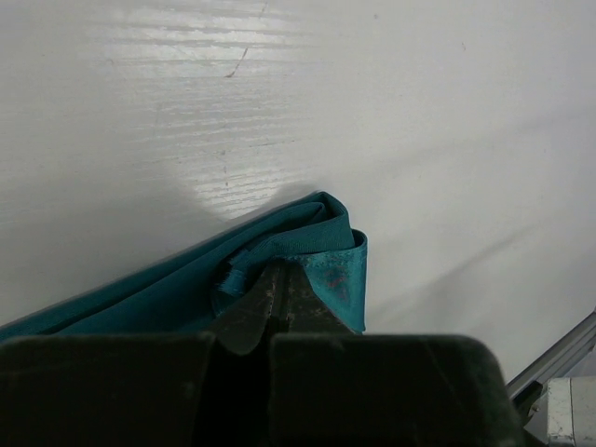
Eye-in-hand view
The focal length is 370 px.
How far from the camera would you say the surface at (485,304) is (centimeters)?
30.7 centimeters.
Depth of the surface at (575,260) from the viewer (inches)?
16.2 inches.
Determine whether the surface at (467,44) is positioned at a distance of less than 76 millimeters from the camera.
No.
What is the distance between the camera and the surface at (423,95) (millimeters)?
177 millimeters.
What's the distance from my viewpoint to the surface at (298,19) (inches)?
5.1 inches.
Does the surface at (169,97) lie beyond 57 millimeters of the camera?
Yes.
